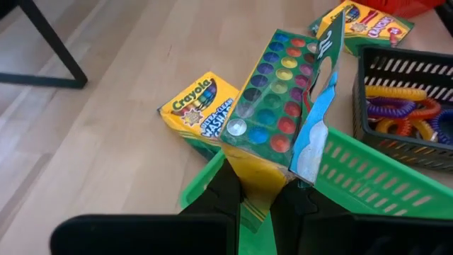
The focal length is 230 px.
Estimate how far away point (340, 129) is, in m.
0.244
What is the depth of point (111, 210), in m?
0.215
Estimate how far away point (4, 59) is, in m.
0.355
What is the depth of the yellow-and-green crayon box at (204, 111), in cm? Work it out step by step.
Physical size ~ 8.0 cm
Edge pixels: (182, 136), (229, 83)
Size in the image = sqrt((229 - 182)**2 + (136 - 83)**2) = 71 px
Depth = focal length * physical size / size in the image = 230 * 8.0 / 71 = 25.9 cm
